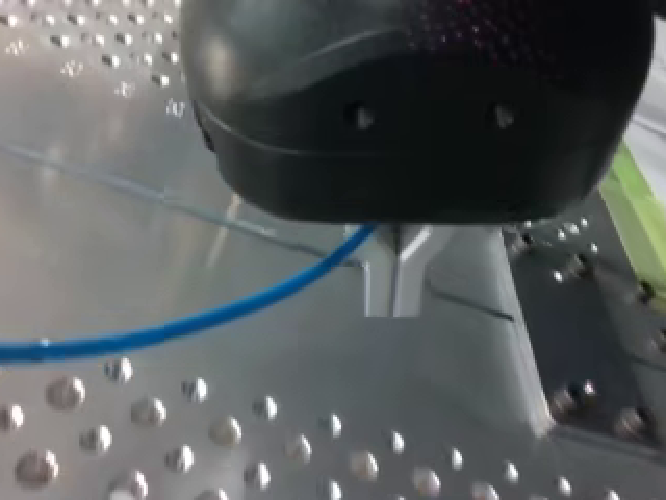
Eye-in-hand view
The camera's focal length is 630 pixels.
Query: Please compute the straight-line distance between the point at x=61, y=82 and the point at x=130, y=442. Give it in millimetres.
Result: 148 mm or so.
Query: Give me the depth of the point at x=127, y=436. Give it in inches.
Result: Roughly 6.1 in from the viewpoint.
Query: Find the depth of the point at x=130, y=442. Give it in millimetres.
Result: The depth is 153 mm.
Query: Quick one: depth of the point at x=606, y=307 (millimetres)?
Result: It's 280 mm away.
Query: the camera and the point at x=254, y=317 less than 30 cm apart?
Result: Yes.
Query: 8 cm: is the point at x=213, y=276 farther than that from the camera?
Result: Yes.
